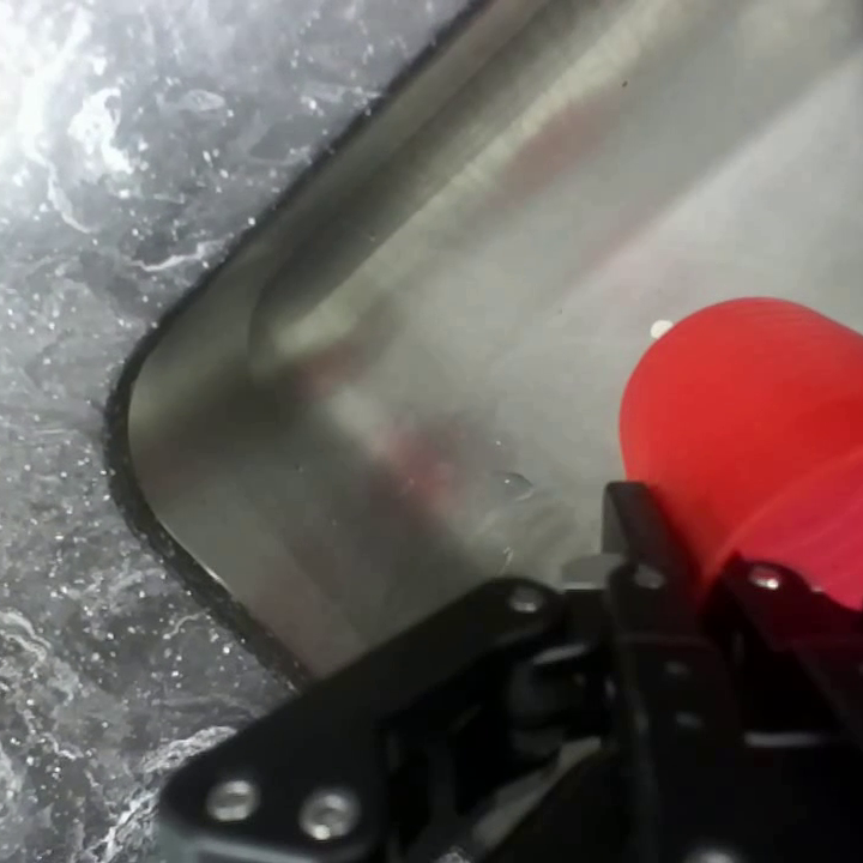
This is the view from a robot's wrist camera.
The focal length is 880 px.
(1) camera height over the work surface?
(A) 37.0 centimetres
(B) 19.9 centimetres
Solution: B
